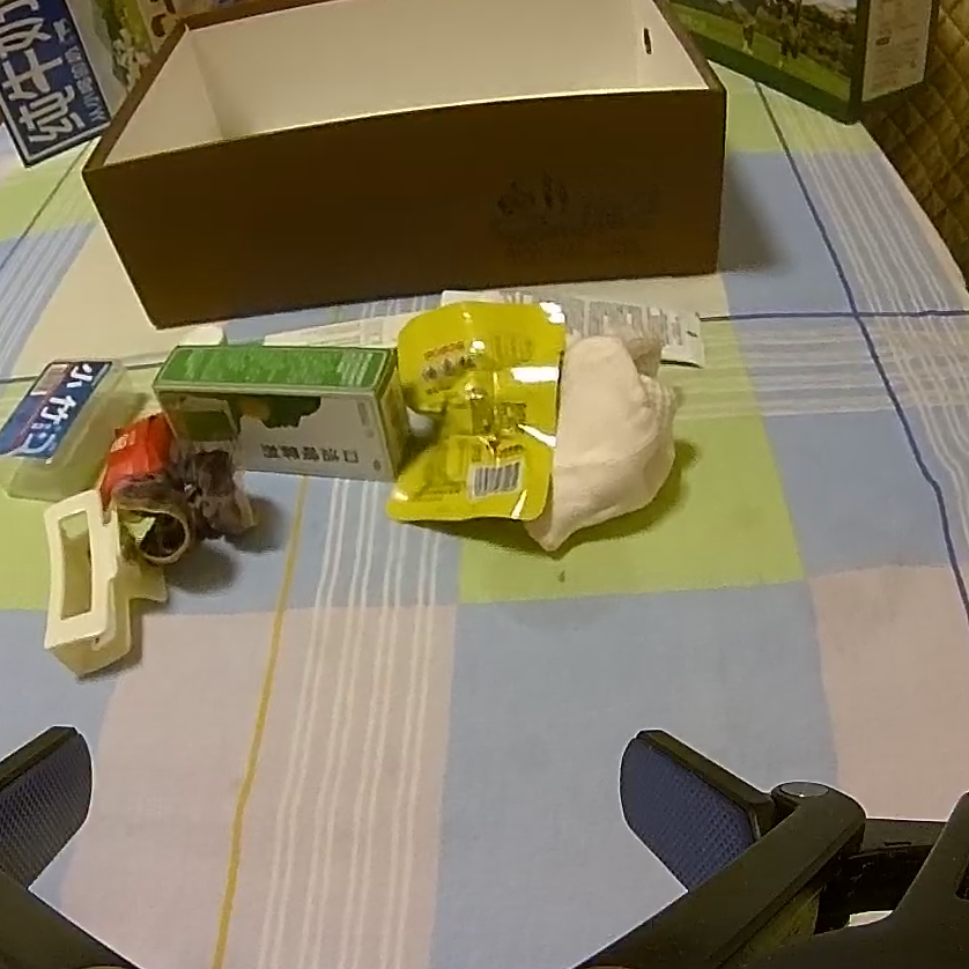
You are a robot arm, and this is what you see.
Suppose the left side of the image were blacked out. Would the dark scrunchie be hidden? Yes.
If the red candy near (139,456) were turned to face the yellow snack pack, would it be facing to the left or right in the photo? Right.
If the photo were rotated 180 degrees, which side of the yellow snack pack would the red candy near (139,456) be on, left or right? Right.
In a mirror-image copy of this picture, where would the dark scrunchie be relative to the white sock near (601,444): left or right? Right.
